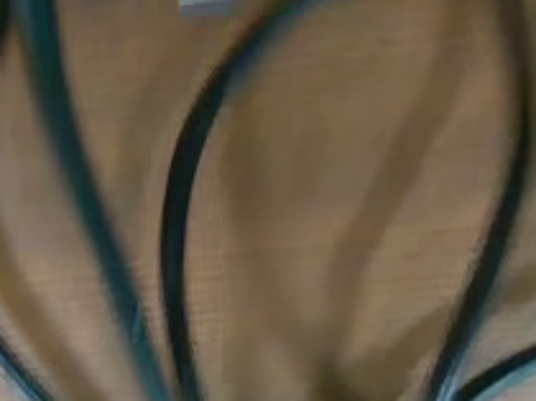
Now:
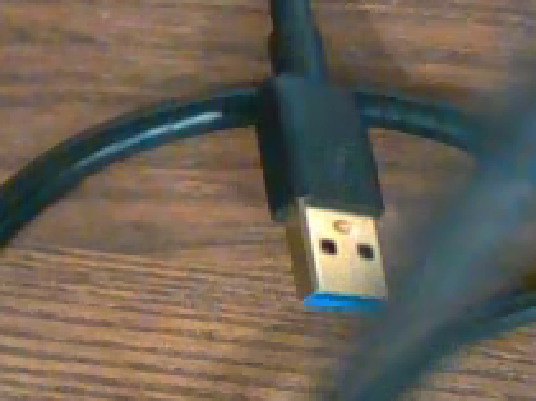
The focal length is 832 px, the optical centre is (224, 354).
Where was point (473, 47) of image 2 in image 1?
out of view
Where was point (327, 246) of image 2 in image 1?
out of view
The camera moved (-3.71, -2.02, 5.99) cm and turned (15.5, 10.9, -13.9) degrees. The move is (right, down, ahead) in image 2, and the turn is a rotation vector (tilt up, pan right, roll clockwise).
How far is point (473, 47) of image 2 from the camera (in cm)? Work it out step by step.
In image 1: out of view, so can't triangulate
Depth ≈ 12.8 cm
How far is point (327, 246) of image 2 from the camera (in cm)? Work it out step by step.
In image 1: out of view, so can't triangulate
Depth ≈ 10.7 cm
